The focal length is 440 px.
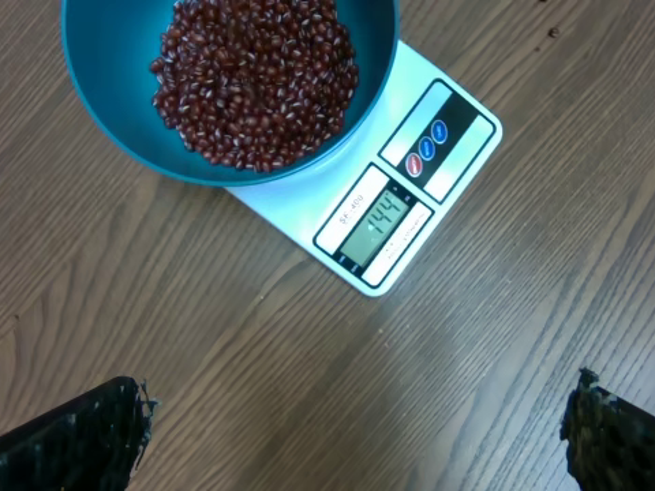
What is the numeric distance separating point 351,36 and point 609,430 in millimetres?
261

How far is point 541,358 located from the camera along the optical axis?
1.000 feet

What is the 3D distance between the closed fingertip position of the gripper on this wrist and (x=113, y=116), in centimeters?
21.2

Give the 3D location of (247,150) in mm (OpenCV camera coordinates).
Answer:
(-48, -57, 273)

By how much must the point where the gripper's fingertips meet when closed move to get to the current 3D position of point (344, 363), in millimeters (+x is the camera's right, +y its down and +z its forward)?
(6, 50, 219)

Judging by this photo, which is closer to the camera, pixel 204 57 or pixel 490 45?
pixel 204 57

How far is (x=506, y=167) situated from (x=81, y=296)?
319mm

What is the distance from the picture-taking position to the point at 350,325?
1.032 feet

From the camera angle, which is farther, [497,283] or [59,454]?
[497,283]

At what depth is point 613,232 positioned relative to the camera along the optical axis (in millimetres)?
304

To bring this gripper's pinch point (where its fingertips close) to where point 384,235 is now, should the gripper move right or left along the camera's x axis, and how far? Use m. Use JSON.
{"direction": "right", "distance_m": 0.032}

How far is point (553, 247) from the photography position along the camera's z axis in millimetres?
307

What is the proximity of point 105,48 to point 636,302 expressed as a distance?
1.242 ft

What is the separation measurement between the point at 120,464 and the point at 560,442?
31.1 centimetres

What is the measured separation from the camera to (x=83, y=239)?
330 millimetres

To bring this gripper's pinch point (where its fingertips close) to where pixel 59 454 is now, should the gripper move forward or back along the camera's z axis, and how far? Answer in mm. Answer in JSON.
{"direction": "back", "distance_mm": 21}

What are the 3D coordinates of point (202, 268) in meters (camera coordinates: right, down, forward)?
(-0.088, 0.016, 0.323)

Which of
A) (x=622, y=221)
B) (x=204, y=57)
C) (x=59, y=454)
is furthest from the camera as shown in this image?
(x=622, y=221)

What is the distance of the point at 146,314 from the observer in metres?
0.325

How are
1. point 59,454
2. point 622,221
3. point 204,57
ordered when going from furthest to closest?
1. point 622,221
2. point 204,57
3. point 59,454

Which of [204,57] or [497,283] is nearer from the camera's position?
[204,57]

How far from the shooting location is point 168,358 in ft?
1.058

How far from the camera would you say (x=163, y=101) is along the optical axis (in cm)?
27.7

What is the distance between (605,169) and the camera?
0.306m

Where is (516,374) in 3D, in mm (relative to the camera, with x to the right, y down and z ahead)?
(135, 92, 305)

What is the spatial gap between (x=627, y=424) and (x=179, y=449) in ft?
1.025

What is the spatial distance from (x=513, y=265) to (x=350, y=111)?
158 mm
